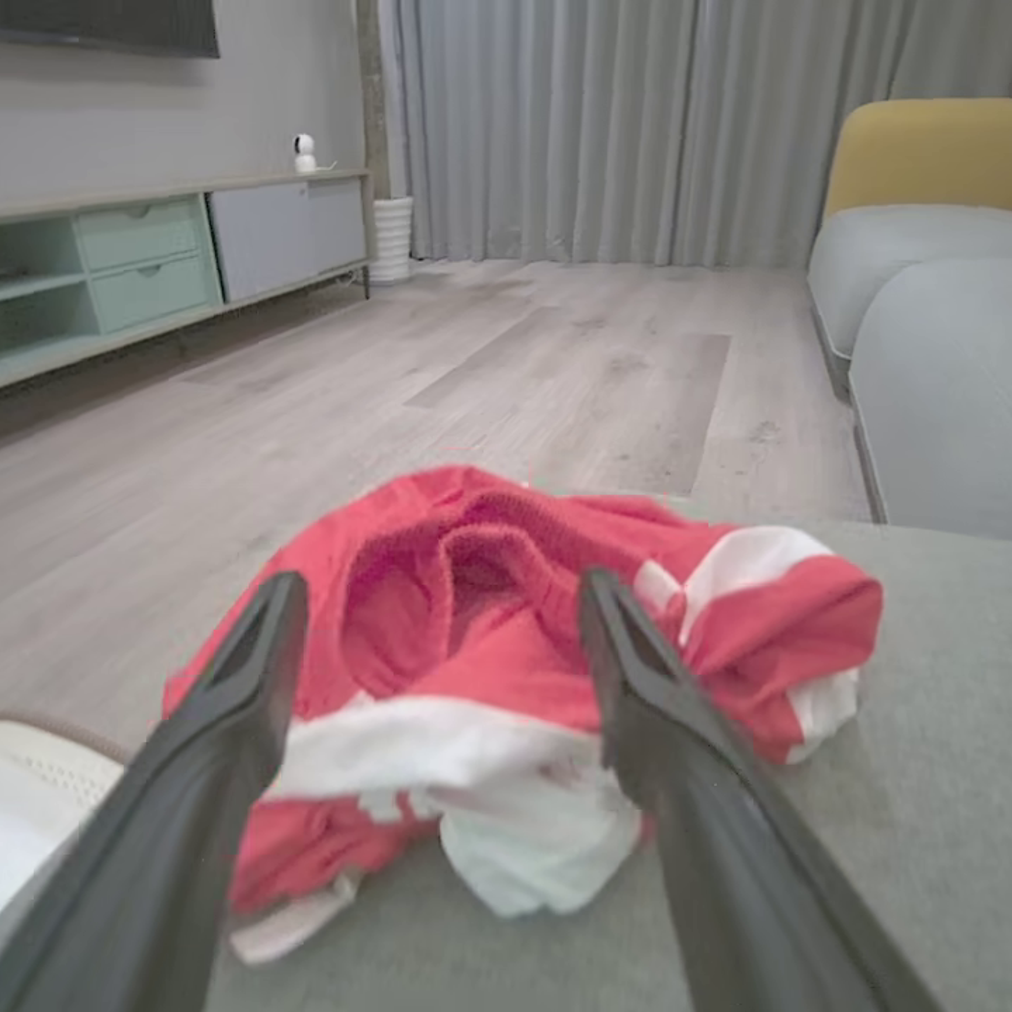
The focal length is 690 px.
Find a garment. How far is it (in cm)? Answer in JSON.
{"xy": [447, 718], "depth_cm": 18.4}
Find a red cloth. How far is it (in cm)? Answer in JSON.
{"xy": [442, 564], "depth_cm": 24.5}
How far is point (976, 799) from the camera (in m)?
0.215
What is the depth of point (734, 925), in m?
0.058
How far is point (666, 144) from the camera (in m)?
3.180
